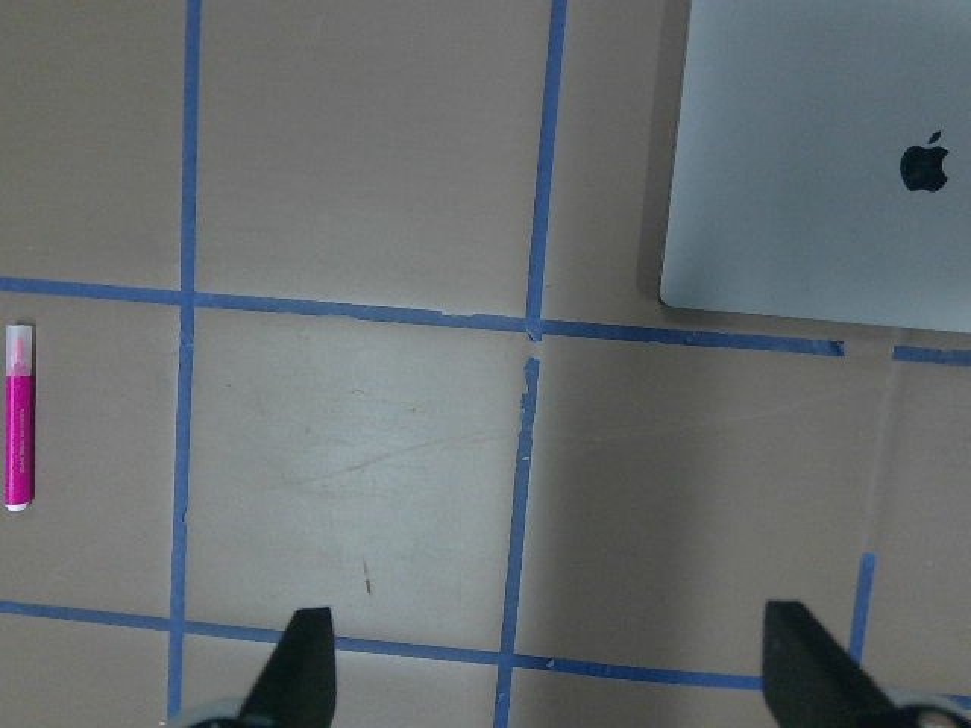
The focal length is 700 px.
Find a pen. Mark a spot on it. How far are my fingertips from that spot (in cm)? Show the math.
Where the fingertips would meet: pixel (544, 619), depth ≈ 16.0 cm
Pen: pixel (18, 486), depth ≈ 50.1 cm
Ahead = object depth - fingertip depth = 50.1 - 16.0 = 34.1 cm
Right of the fingertips ≈ -34.9 cm
Down from the fingertips ≈ 2.8 cm
Distance = √(ahead² + right² + down²) = √(34.1² + (-34.9)² + 2.8²) = 48.9 cm
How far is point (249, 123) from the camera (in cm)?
47.2
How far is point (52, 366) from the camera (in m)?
0.499
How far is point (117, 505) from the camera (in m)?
0.508
